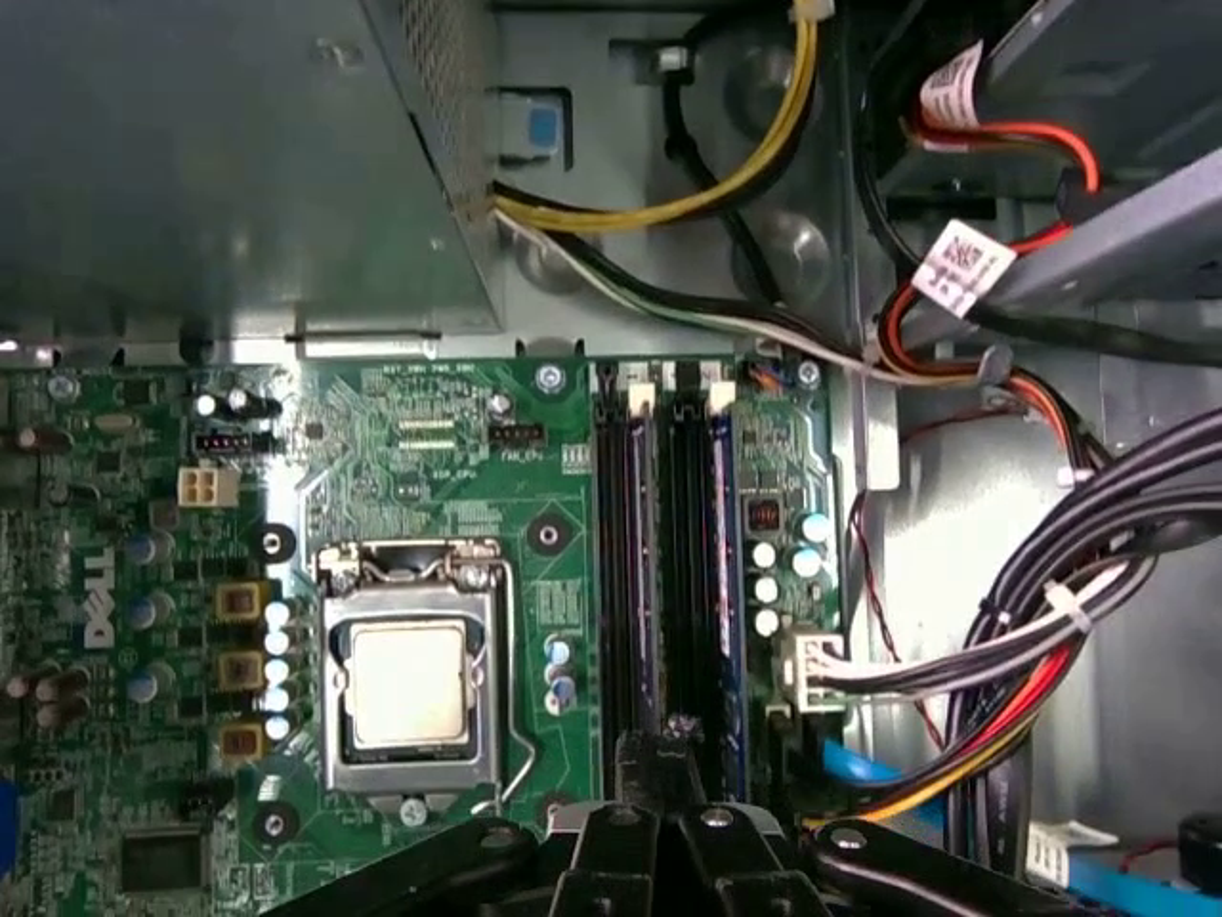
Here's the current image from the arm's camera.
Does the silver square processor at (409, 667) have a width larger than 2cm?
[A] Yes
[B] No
[A]
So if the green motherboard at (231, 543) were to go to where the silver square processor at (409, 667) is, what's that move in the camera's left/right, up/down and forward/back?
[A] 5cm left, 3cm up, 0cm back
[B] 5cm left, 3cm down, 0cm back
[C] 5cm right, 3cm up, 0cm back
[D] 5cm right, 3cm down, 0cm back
[D]
